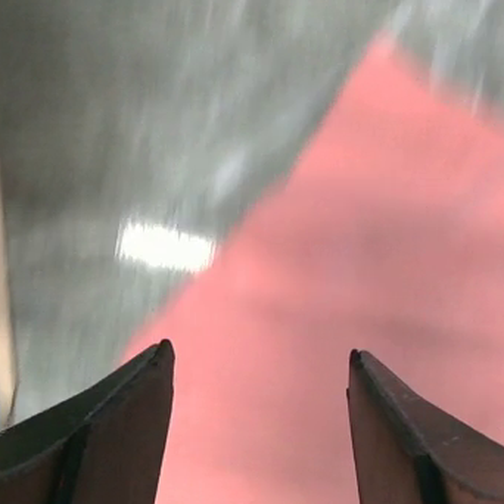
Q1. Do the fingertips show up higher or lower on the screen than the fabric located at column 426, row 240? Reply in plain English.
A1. The fingertips are lower in the image.

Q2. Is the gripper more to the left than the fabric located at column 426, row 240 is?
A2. Yes

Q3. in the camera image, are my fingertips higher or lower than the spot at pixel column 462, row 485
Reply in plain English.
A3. The fingertips are higher in the camera image.

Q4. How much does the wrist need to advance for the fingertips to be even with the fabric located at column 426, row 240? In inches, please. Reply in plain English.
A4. The axial distance from the jaws to the fabric located at column 426, row 240 is 3.8 in.

